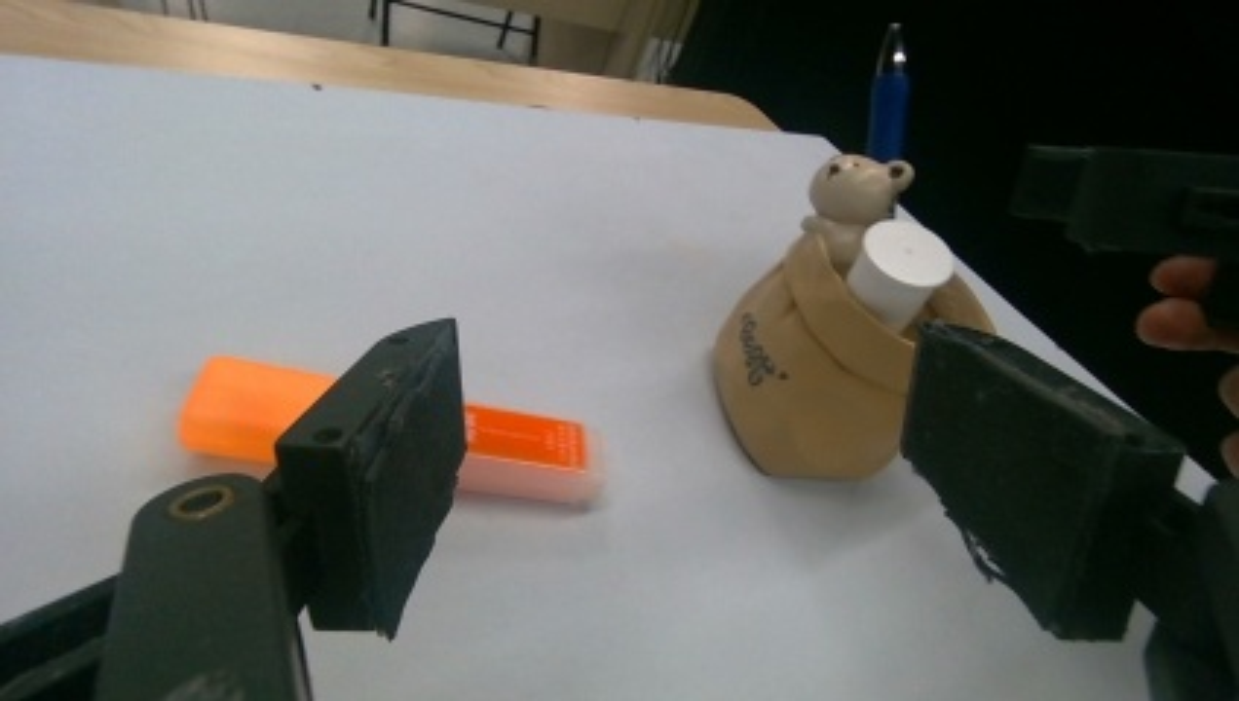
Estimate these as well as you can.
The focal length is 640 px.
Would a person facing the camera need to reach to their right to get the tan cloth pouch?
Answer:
no
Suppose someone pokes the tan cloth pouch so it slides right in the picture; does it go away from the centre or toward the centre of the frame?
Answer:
away from the centre
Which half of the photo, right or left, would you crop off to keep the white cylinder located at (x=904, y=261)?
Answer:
left
